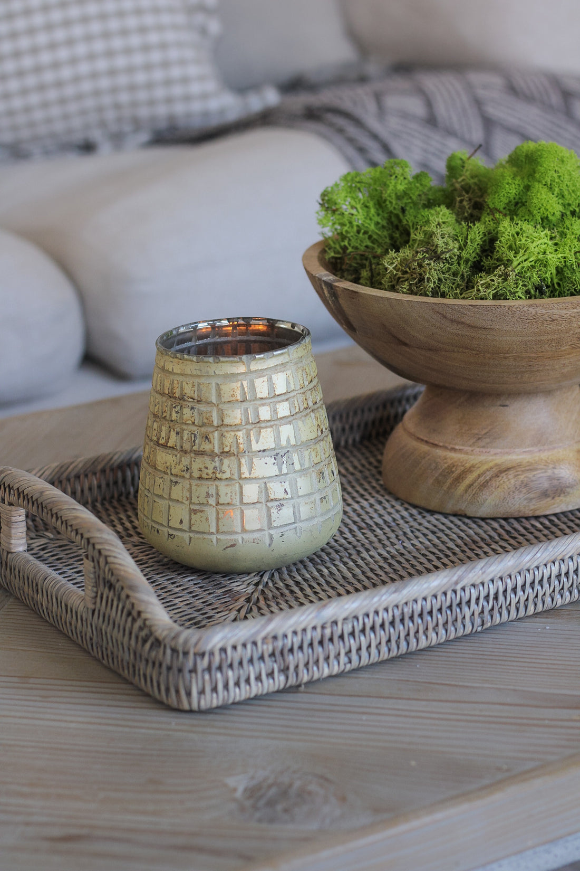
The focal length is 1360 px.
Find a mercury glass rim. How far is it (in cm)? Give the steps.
Location: (228, 321)
Endpoints: (155, 343), (309, 333)
Size in pixels = sqrt((309 - 155)^2 + (343 - 333)^2) = 154 px
Real size: about 8.7 cm
Distance = focal length * real size / size in pixels = 1360 * 8.7 / 154 = 76.8 cm
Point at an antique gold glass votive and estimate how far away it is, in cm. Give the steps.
Location: (238, 447)
Endpoints: (234, 318), (241, 570)
Size in pixels = sqrt((241 - 234)^2 + (570 - 318)^2) = 252 px
Real size: about 13.6 cm
Distance = focal length * real size / size in pixels = 1360 * 13.6 / 252 = 73.4 cm
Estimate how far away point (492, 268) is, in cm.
78.4
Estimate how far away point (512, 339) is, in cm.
76.0
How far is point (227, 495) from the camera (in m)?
0.729
